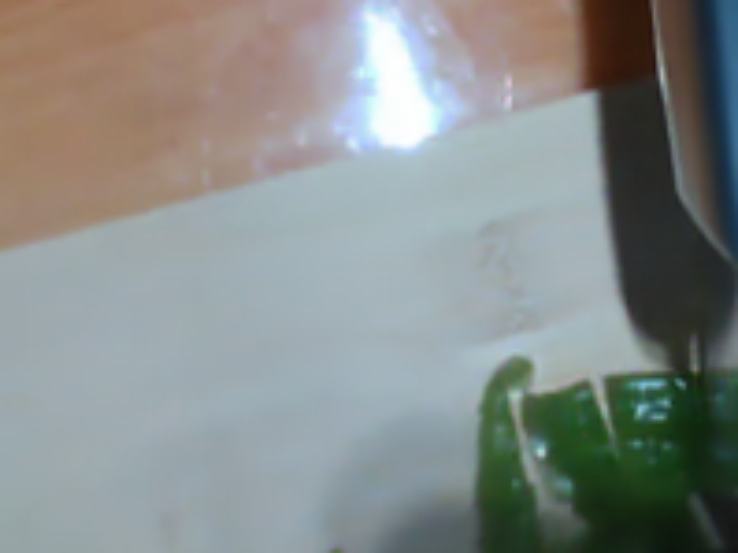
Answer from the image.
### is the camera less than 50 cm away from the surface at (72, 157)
yep

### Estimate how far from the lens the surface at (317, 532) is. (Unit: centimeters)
approximately 27.5 cm

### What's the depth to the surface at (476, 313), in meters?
approximately 0.277 m

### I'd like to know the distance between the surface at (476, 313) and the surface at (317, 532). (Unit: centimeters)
approximately 4.4 cm

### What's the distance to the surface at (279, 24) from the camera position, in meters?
approximately 0.296 m

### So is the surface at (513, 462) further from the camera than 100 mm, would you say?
yep

